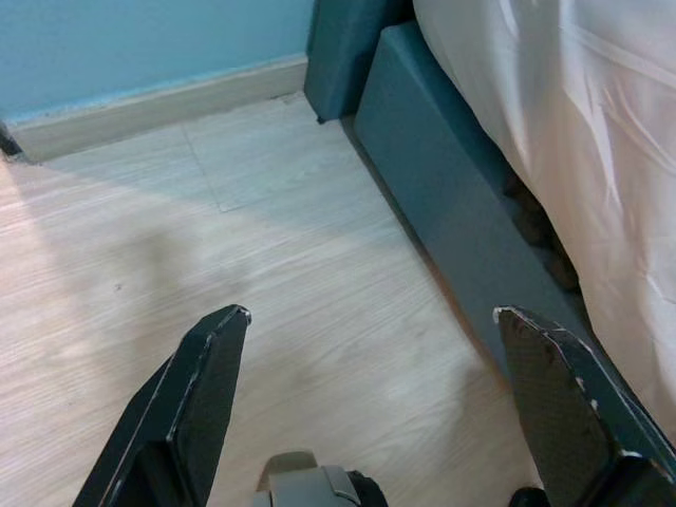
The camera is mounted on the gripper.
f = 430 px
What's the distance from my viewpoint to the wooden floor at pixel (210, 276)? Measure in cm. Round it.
About 62cm

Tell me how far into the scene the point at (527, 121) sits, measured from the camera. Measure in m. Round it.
About 0.39m

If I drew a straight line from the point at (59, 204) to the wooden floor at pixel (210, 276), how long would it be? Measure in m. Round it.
About 0.24m

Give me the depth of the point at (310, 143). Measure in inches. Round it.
About 31in

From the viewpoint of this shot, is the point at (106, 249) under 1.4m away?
Yes

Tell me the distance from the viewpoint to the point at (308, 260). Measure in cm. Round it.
About 67cm

